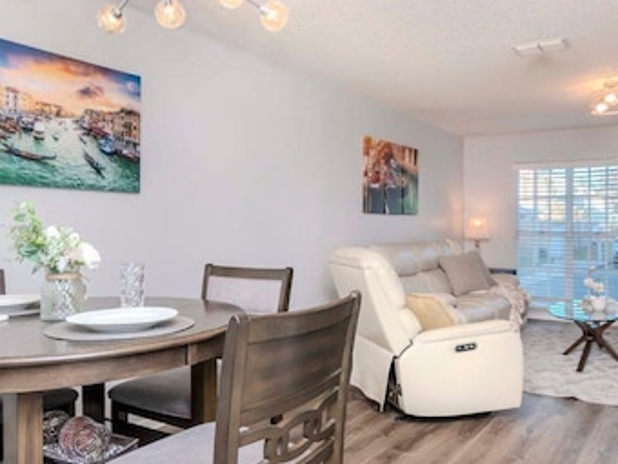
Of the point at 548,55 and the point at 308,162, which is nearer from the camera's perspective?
the point at 548,55

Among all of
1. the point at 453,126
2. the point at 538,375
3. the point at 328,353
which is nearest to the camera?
the point at 328,353

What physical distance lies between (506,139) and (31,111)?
233 inches

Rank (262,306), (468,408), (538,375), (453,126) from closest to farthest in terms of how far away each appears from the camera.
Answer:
(262,306)
(468,408)
(538,375)
(453,126)

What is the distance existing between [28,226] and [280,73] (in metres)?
2.76

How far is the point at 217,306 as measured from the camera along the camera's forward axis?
77.4 inches

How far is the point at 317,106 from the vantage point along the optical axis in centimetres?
444

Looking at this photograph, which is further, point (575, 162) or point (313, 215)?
point (575, 162)

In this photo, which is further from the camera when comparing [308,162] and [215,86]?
[308,162]

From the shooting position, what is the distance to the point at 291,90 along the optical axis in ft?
13.7

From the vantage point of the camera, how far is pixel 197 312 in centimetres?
184

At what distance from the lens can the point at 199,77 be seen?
133 inches

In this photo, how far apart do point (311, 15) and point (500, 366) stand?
2310mm

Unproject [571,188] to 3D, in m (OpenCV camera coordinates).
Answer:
(3.19, -0.53, 6.64)

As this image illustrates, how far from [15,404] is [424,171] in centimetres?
543

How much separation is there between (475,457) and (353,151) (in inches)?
111

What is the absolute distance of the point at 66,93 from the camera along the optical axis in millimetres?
2671

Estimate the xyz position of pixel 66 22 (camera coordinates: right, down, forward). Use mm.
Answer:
(-1165, -1010, 2713)

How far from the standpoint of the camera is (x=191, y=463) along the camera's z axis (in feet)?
4.40

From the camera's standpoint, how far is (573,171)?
663cm

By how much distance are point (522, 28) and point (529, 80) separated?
127cm

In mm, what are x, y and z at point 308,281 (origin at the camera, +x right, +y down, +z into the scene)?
(1, 379, 4355)

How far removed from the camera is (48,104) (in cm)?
260
